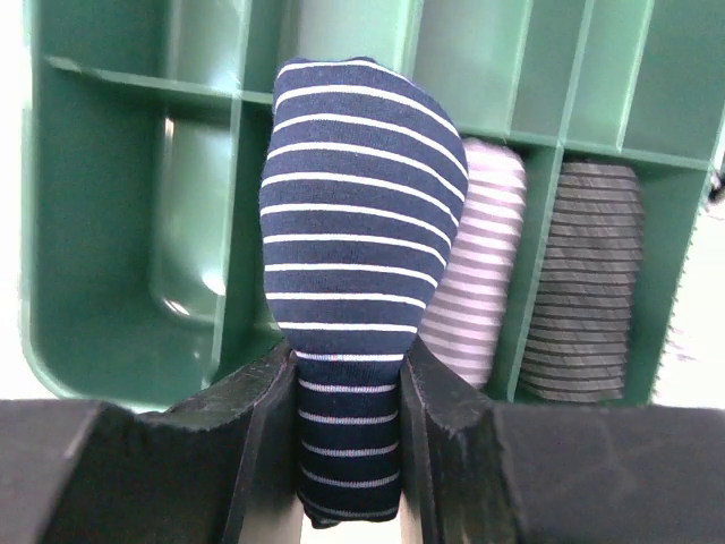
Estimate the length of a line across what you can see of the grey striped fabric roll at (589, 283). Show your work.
True size ≈ 4.1 cm
Opposite edges: (539, 276), (633, 290)
Apparent size = √((633 - 539)² + (290 - 276)²) = 95 px
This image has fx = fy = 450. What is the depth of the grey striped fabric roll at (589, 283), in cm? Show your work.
Distance = focal length · true size / apparent size = 450 · 4.1 / 95 = 19.4 cm
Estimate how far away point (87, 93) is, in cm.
16.9
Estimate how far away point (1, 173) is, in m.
0.23
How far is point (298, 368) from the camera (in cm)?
9.9
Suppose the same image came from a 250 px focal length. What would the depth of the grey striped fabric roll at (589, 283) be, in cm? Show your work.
Distance = focal length · true size / apparent size = 250 · 4.1 / 95 = 10.8 cm
